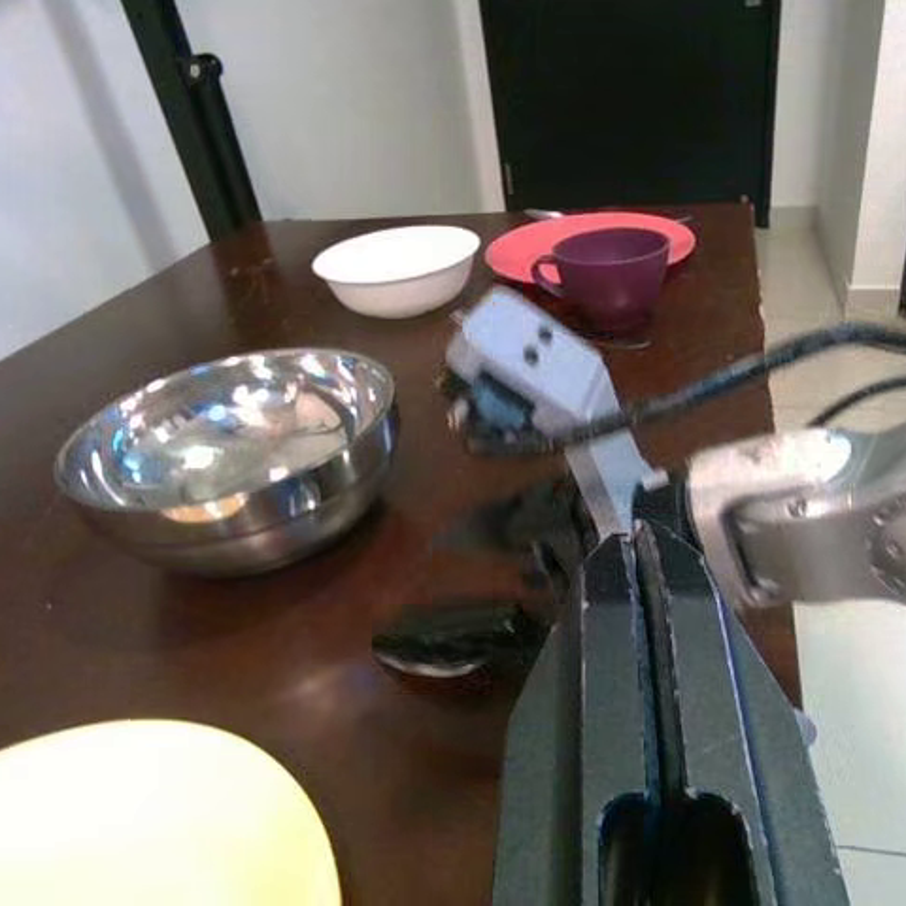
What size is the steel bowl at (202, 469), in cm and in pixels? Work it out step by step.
True size ≈ 15.4 cm
Opposite edges: (61, 490), (395, 442)
Size in the image = √((395 − 61)² + (490 − 442)²) = 337 px
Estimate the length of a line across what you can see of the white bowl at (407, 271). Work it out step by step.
True size ≈ 12.2 cm
Opposite edges: (329, 283), (471, 262)
Size in the image = √((471 − 329)² + (283 − 262)²) = 144 px
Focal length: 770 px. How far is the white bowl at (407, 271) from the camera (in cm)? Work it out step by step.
Distance = focal length × true size / size in the image = 770 × 12.2 / 144 = 65.2 cm
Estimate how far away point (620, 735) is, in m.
0.068
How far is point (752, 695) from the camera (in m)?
0.073
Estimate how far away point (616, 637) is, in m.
0.079
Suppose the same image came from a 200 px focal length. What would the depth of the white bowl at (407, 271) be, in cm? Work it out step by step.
Distance = focal length × true size / size in the image = 200 × 12.2 / 144 = 16.9 cm
